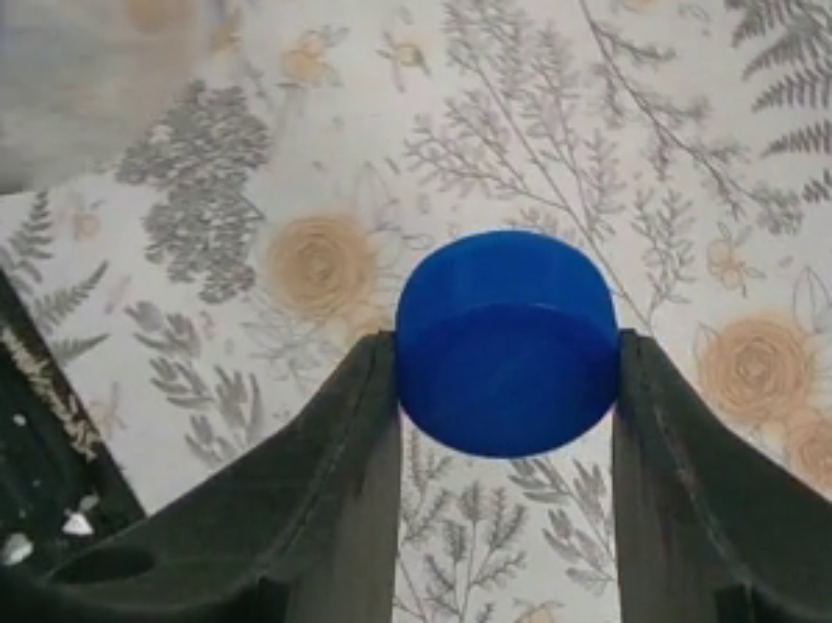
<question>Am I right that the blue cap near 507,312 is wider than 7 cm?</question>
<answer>No</answer>
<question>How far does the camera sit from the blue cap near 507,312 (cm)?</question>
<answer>13.3</answer>
